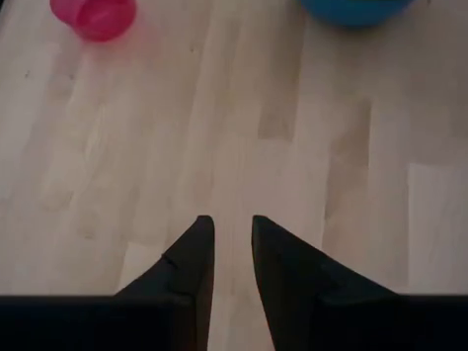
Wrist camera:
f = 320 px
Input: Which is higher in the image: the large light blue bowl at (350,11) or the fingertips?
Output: the large light blue bowl at (350,11)
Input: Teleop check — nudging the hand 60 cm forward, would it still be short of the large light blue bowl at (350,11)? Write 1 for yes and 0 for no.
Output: 0
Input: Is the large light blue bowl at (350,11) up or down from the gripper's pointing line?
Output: up
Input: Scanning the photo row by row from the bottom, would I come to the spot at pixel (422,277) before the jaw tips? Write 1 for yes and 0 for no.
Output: 1
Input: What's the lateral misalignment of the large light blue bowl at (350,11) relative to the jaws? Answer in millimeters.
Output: right: 151 mm
